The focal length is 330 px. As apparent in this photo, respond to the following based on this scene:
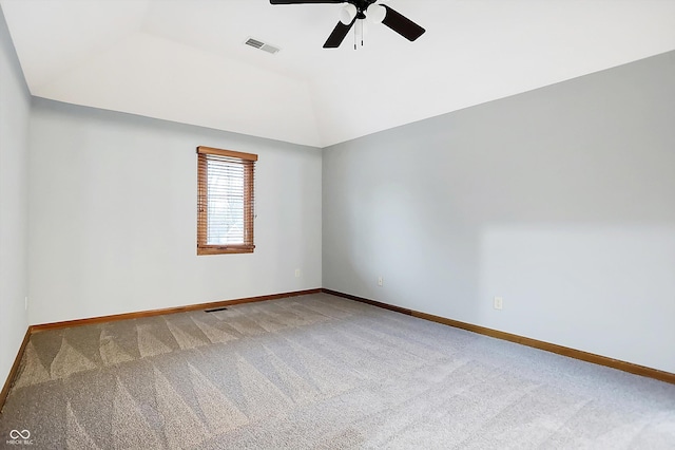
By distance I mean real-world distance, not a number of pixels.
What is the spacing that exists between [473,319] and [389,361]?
132cm

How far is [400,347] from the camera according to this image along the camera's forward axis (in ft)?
10.3

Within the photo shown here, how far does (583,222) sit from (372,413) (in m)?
2.39

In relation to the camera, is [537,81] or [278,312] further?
[278,312]

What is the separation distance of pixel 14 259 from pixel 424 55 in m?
4.01

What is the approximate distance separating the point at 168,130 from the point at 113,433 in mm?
3501

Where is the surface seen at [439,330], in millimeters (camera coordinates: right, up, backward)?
(1124, -1159, -3639)

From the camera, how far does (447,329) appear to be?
3.68 metres

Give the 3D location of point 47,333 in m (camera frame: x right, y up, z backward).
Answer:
(-2.99, -1.12, -3.40)

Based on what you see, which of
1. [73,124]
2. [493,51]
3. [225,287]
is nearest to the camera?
[493,51]

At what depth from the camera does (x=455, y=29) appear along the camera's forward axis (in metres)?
2.91

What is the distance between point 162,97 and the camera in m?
3.89

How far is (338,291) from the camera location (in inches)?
211

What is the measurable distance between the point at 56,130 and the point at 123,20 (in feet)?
5.10

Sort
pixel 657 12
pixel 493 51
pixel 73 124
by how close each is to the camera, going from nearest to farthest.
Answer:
pixel 657 12, pixel 493 51, pixel 73 124

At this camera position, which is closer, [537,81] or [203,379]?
[203,379]

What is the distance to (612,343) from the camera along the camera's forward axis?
270cm

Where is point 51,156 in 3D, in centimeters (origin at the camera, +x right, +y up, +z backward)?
(-304, 72, -350)

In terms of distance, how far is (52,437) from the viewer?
173cm

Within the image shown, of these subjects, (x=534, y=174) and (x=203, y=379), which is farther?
(x=534, y=174)

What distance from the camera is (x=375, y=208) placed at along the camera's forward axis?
4.71 meters

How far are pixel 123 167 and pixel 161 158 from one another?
0.43 meters

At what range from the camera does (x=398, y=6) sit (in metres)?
2.74
